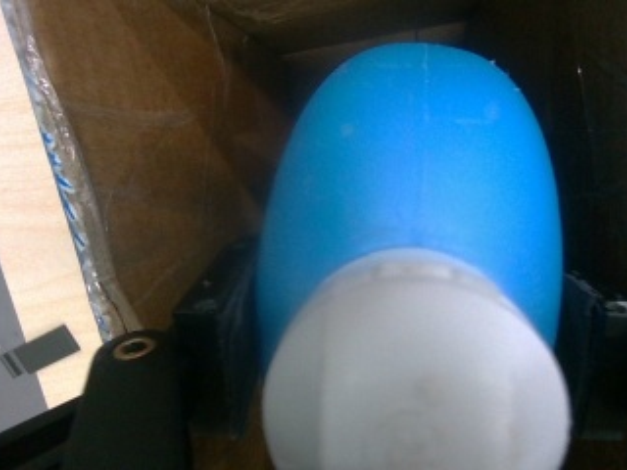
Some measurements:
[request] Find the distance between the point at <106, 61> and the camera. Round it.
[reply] about 8 cm
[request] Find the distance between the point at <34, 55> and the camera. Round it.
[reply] about 7 cm
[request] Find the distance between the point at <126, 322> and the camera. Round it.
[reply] about 7 cm
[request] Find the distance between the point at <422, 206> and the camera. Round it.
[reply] about 7 cm
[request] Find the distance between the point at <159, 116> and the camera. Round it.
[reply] about 10 cm
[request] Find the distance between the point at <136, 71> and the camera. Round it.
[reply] about 9 cm
